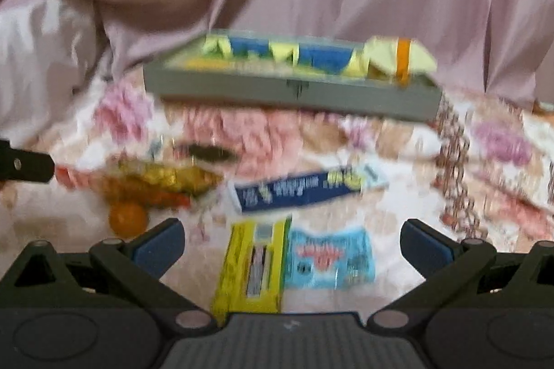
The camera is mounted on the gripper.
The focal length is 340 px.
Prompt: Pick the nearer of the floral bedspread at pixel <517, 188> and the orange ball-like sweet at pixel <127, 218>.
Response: the orange ball-like sweet

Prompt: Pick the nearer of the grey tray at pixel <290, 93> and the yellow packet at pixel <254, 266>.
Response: the yellow packet

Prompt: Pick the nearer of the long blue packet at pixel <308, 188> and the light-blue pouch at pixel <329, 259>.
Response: the light-blue pouch

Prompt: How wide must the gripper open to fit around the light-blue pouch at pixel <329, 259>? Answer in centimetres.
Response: 7.6 cm

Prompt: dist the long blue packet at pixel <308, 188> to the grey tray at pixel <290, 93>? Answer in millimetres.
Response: 104 mm

